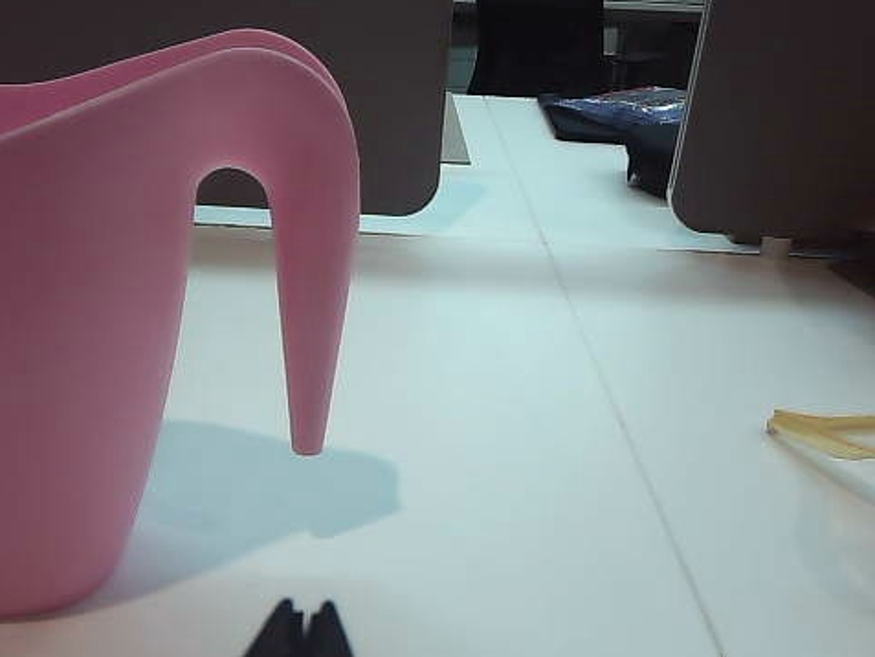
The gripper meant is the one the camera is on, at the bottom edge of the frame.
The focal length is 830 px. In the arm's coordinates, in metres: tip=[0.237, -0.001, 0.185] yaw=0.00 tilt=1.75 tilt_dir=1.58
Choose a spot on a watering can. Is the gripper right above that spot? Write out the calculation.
Watering can: at (13, 371)
Where the gripper would land: below the image
Error right in the image: about -0.104 m
Error up in the image: about 0.148 m
Image right, in the arm's axes = (cos(yaw), sin(yaw)) = (cos(0.00), sin(0.00)) = (1.000, 0.000)
Image up, in the arm's axes = (-sin(yaw), cos(yaw)) = (0.000, 1.000)
Move = error right * image right + error up * image up = -0.104 * (1.000, 0.000) + 0.148 * (0.000, 1.000) = (-0.104, 0.148) m
Goal = tip + move = (0.237, -0.001) + (-0.104, 0.148) = (0.133, 0.147) m
Length of the move = sqrt((-0.104)^2 + 0.148^2) = 0.181 m
Lined up (within 0.02 m)? 0.181 >= 0.02, so no
